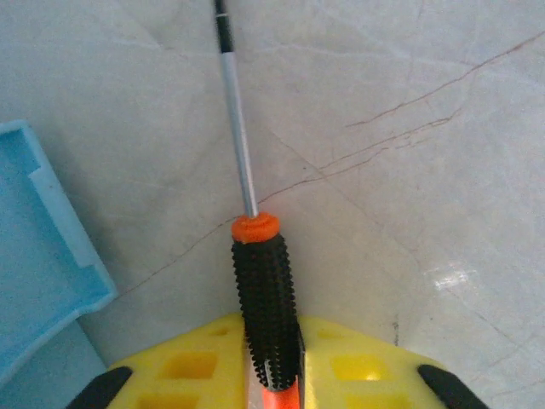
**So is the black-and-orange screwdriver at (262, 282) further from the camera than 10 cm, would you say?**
no

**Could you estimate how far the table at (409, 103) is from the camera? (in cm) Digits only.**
6.8

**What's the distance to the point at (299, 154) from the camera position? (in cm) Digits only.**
7.5

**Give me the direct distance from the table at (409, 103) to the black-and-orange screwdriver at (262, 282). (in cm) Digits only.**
5.0

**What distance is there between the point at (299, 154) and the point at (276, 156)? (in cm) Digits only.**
0.5

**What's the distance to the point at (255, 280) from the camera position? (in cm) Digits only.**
7.9

